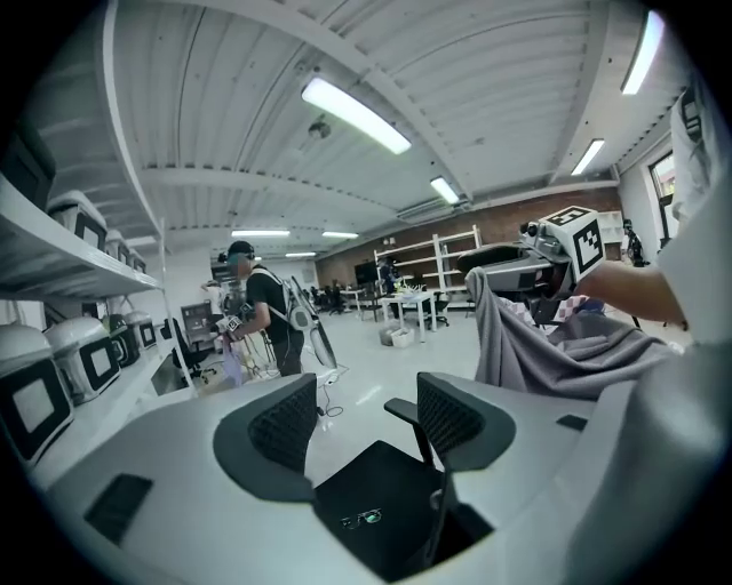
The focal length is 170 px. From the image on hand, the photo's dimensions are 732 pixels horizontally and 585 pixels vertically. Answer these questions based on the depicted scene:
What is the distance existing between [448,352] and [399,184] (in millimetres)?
3091

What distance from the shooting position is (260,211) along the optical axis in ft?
9.73

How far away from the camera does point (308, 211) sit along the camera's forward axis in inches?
137.54

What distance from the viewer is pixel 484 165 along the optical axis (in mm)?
2296

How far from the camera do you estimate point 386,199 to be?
3.63 m

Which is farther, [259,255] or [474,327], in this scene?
[259,255]

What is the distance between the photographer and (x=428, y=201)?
12.457 ft

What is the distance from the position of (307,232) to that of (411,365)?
13.575ft

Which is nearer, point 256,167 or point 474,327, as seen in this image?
point 256,167

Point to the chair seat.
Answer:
[379, 507]

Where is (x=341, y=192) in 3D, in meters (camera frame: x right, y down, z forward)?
(-0.509, -1.886, 3.039)

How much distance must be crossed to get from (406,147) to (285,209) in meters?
2.68

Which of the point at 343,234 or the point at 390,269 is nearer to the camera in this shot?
the point at 390,269

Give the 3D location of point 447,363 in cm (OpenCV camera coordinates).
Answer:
(104.2, 96.3, 204.4)

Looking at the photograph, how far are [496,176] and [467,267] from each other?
13.560 feet

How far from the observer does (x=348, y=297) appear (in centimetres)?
573.1

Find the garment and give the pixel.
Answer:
[550, 353]

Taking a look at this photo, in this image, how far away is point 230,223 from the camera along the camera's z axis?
3033mm

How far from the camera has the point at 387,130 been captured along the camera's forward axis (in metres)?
1.24
